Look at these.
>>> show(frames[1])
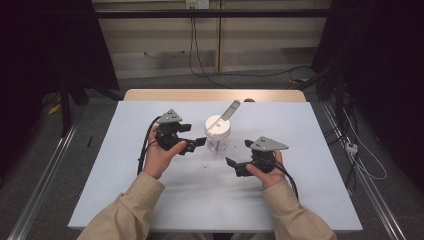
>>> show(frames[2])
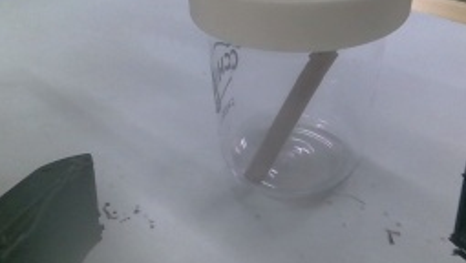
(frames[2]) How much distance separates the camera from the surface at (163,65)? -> 30.3 cm
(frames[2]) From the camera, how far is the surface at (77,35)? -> 35.6 cm
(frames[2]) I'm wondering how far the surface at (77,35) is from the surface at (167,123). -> 16.8 cm
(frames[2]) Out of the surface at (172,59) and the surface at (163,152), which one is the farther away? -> The surface at (172,59)
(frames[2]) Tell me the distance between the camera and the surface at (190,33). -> 34.5 cm
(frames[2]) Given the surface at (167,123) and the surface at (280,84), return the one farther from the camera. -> The surface at (167,123)
